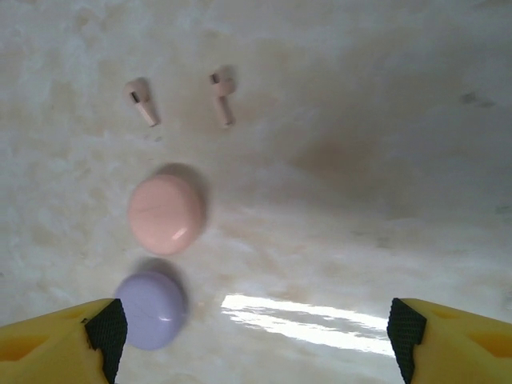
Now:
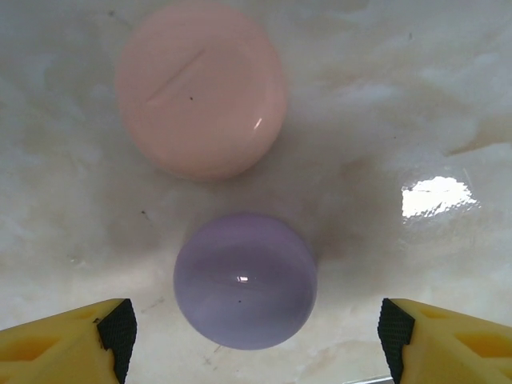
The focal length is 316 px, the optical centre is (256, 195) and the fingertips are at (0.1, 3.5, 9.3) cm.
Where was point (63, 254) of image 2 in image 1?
[79, 251]
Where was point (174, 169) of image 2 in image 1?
[138, 240]
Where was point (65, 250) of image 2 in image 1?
[81, 249]
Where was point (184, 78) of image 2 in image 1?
[154, 209]
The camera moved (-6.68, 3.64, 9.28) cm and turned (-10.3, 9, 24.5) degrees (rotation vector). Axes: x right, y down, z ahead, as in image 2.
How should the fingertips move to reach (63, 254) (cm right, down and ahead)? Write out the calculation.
In image 1: (79, 251)
Lens distortion: small
With the camera's turn undone = (79, 251) rotated by (10.3, -9, -24.5) degrees = (48, 281)
Shift in y = 281 - 254 = 27 px
Pixels from centre = 281 - 195 = 86 px
Depth = (focal length * move down - pixels from centre * move ahead) / shift = (316 * 3.64 - 86 * 9.28) / 27 = (1150.24 - 798.08) / 27 = 352.16 / 27 = 13.0 cm
Right of the camera = (x - centre x) * depth / focal length = (63 - 256) * 13.0 / 316 = -7.9 cm
Down from the camera = (y - centre y) * depth / focal length = (254 - 195) * 13.0 / 316 = 2.4 cm
From the fingertips = (right, down, depth) - fingertips = (-7.9, 2.4, 13.0) - (0.1, 3.5, 9.3) = (-8.0, -1.1, 3.7) cm
Between the fingers? no
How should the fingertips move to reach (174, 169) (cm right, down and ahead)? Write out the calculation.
In image 1: (138, 240)
Lens distortion: small
With the camera's turn undone = (138, 240) rotated by (10.3, -9, -24.5) degrees = (102, 243)
Shift in y = 243 - 169 = 74 px
Pixels from centre = 243 - 195 = 48 px
Depth = (focal length * move down - pixels from centre * move ahead) / shift = (316 * 3.64 - 48 * 9.28) / 74 = (1150.24 - 445.44) / 74 = 704.8 / 74 = 9.5 cm
Right of the camera = (x - centre x) * depth / focal length = (174 - 256) * 9.5 / 316 = -2.5 cm
Down from the camera = (y - centre y) * depth / focal length = (169 - 195) * 9.5 / 316 = -0.8 cm
From the fingertips = (right, down, depth) - fingertips = (-2.5, -0.8, 9.5) - (0.1, 3.5, 9.3) = (-2.6, -4.3, 0.2) cm
Between the fingers? no
